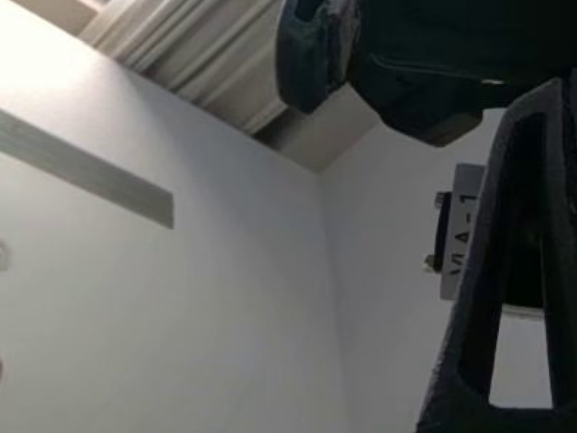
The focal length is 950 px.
Prompt: How much distance separates the camera from pixel (380,383)? Reply in plain English.
Response: Its depth is about 2.49 m.

Prompt: Find the distance between pixel (228,277) and the camera. Reply in plain English.
Response: That's 2.52 m.

Prompt: How far away does pixel (59,248) sit from the point where this was shot? Reply in plain English.
Response: That's 2.21 m.

Prompt: How far is pixel (351,385) from where the picture was taken? Reply in plain English.
Response: Approximately 2.57 m.

Prompt: Judging from the image, how far is pixel (228,277) from pixel (380,383)? Reply in plain English.
Response: Just about 0.47 m.

Prompt: In the actual world, pixel (44,226) is how far from pixel (351,385)? Reply in plain English.
Response: I get 0.86 m.

Prompt: How far off is pixel (220,351) from whoever took this picture? Reply in plain English.
Response: About 2.33 m from the camera.

Prompt: distance from camera to pixel (171,237)? Reply in plain English.
Response: It's about 2.47 m away.

